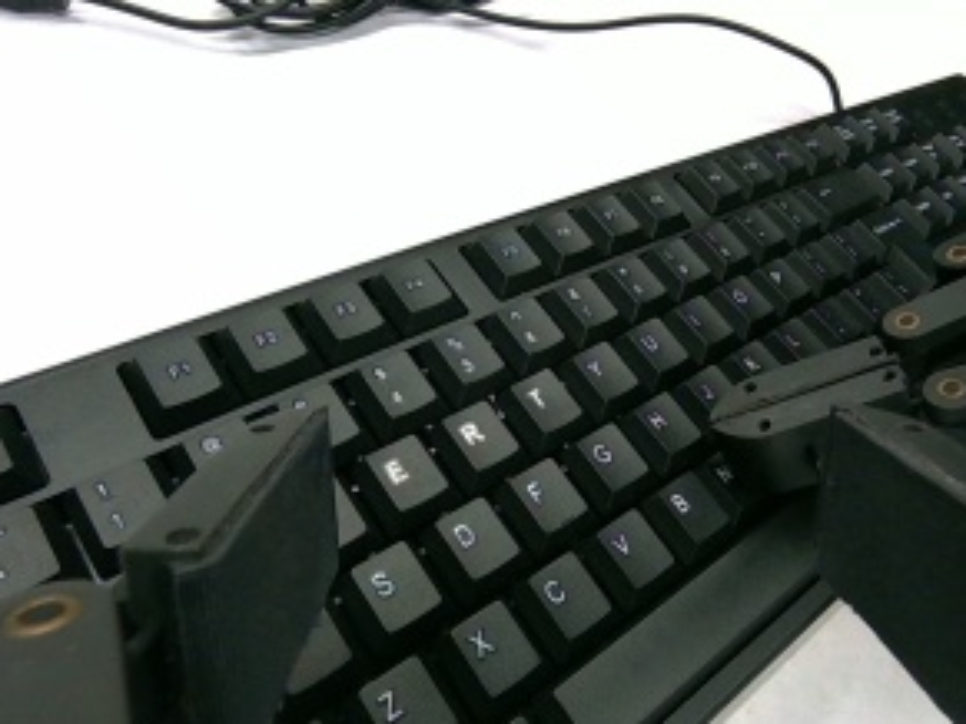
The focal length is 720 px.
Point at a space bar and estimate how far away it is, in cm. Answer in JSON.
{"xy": [642, 675], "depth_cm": 13.9}
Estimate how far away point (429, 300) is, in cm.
17.0
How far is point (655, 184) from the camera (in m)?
0.221
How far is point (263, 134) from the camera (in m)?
0.221
